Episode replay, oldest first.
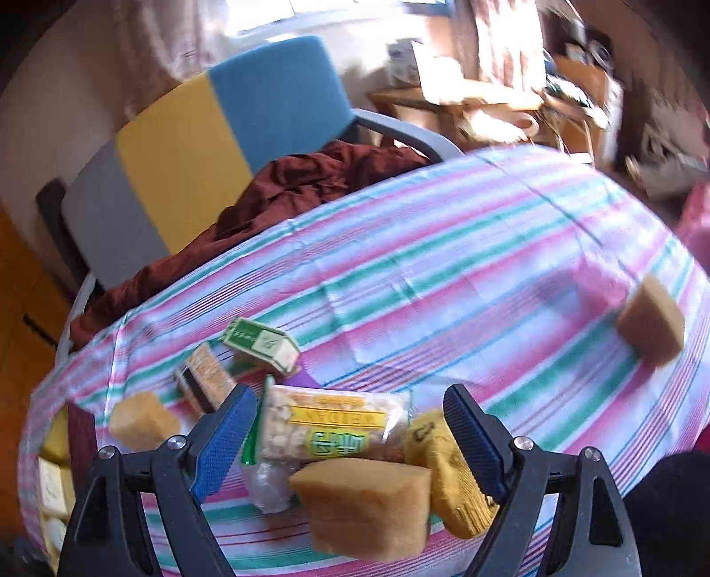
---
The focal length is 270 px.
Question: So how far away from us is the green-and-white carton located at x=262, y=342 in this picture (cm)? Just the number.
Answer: 22.2

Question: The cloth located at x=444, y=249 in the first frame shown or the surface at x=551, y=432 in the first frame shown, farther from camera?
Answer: cloth located at x=444, y=249 in the first frame shown

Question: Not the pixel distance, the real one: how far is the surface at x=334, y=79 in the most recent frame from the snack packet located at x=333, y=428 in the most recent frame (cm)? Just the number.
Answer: 92.5

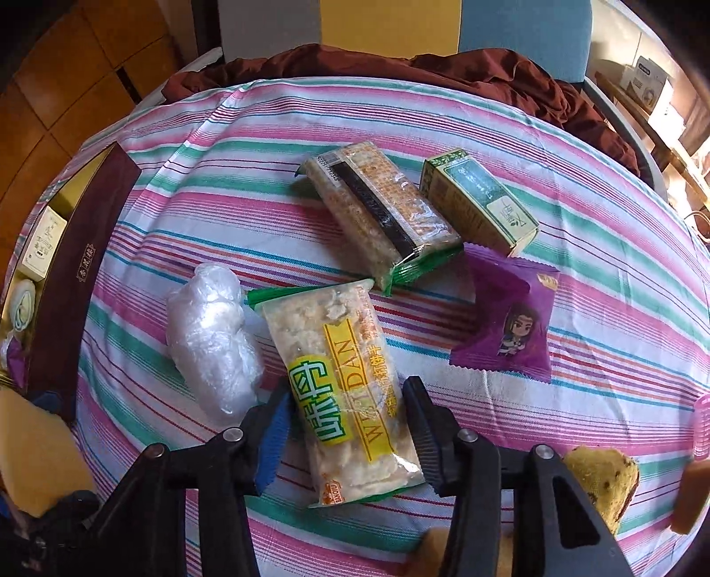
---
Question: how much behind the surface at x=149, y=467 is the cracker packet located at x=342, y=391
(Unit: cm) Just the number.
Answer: 5.0

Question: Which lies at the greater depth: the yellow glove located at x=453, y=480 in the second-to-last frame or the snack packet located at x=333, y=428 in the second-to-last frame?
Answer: snack packet

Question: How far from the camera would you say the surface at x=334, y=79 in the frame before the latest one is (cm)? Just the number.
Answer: 62.8

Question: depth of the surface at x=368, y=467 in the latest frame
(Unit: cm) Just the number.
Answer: 9.5

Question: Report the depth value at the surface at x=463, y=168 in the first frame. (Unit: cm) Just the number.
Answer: 36.6

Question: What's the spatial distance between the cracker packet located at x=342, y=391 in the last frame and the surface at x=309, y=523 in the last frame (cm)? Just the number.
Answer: 7.3

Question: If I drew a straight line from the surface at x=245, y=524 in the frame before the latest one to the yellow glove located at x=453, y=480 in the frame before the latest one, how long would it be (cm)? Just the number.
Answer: 16.2

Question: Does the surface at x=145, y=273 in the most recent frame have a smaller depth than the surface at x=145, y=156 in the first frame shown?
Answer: yes

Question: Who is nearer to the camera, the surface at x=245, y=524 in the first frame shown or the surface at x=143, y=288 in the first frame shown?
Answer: surface at x=245, y=524 in the first frame shown

